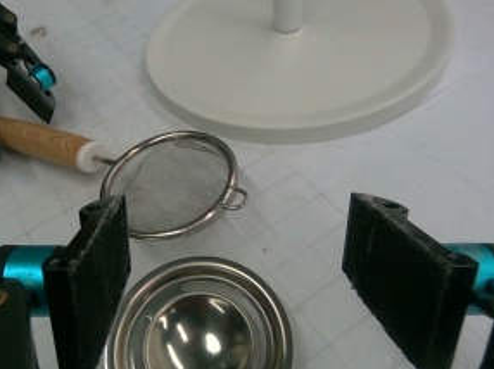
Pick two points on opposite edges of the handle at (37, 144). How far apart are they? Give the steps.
Physical span ≈ 2.0 cm
Edges: (34, 156), (43, 124)
Apparent span = √((43 - 34)² + (156 - 124)²) = 33 px
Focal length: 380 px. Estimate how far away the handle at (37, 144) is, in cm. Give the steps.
Depth = focal length · physical span / apparent span = 380 · 2.0 / 33 = 23.0 cm
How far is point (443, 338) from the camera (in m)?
0.07
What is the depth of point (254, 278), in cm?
15.4
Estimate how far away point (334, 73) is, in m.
0.22
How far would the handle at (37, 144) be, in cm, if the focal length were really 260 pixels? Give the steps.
Depth = focal length · physical span / apparent span = 260 · 2.0 / 33 = 15.8 cm
